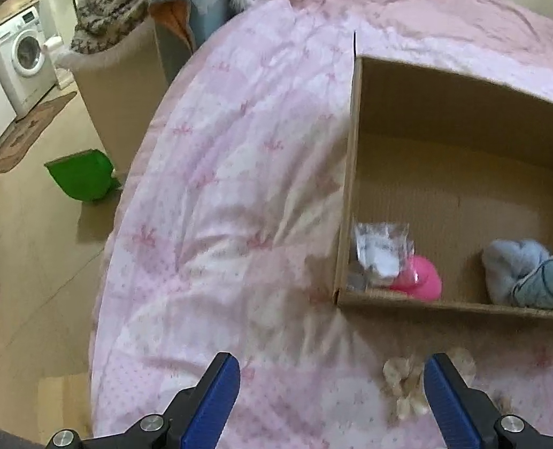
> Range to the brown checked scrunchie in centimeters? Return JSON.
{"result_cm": null}
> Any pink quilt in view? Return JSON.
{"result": true}
